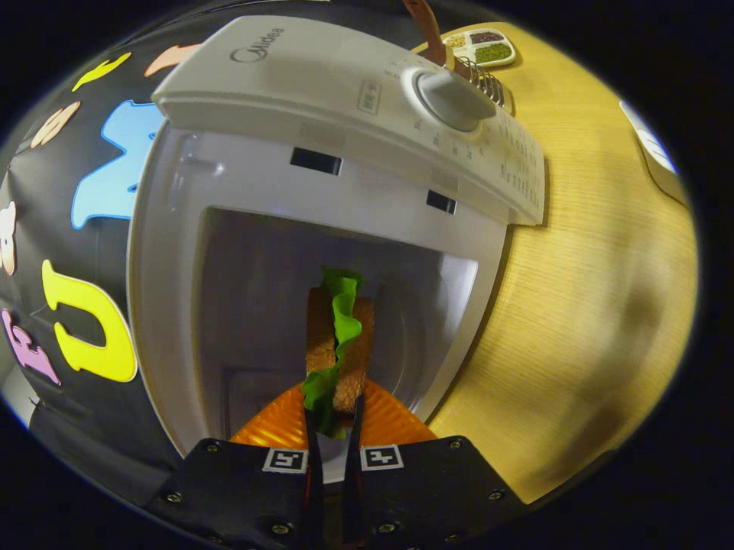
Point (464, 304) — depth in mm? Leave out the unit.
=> 175
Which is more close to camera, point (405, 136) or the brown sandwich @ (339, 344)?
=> point (405, 136)
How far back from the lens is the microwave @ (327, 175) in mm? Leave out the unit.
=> 98
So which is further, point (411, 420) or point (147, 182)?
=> point (411, 420)
